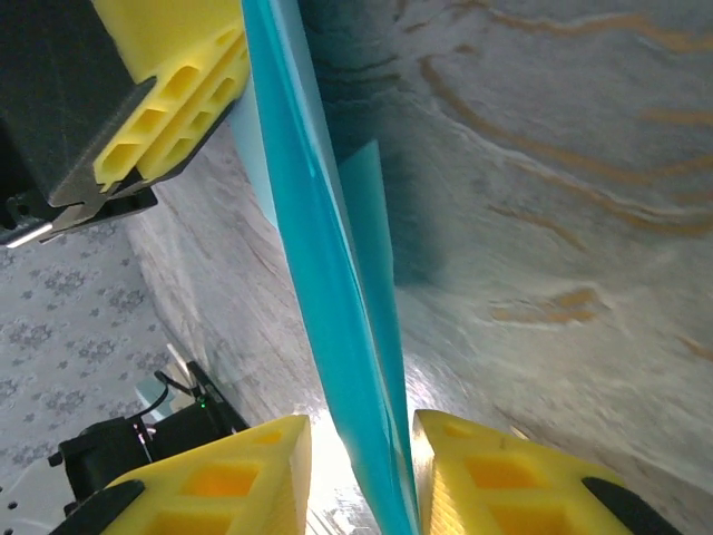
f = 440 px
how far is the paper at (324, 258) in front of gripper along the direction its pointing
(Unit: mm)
15
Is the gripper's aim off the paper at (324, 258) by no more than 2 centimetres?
no
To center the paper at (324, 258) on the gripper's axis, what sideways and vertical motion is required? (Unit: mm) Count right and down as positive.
[-8, -34]
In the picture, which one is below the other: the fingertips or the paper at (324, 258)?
the fingertips
